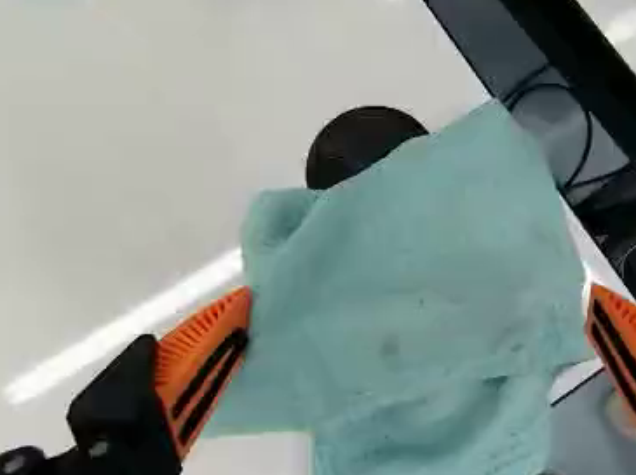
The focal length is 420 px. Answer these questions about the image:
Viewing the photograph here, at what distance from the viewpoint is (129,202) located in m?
0.310

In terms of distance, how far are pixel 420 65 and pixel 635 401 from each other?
0.235m

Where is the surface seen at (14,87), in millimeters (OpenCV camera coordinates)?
(-206, -105, 333)

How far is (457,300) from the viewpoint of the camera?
0.228m

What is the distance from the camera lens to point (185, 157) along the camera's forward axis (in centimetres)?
30.4

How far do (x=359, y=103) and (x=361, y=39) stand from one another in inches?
1.87

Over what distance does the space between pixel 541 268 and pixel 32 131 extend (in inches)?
13.67

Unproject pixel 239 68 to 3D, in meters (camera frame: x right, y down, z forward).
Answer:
(-0.053, -0.118, 0.301)

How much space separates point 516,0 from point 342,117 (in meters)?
0.175

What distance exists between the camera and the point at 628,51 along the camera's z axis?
23.8 cm

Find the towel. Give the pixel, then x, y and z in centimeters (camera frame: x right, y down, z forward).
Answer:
(417, 312), at (5.6, 4.2, 23.1)

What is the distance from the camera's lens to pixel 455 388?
0.233 meters

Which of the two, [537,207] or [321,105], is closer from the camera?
[537,207]

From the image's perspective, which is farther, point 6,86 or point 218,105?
point 6,86

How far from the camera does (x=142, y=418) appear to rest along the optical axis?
0.128 metres

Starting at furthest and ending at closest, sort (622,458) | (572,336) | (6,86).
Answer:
(622,458) → (6,86) → (572,336)

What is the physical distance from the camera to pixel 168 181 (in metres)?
0.305

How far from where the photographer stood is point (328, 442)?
24.9 cm
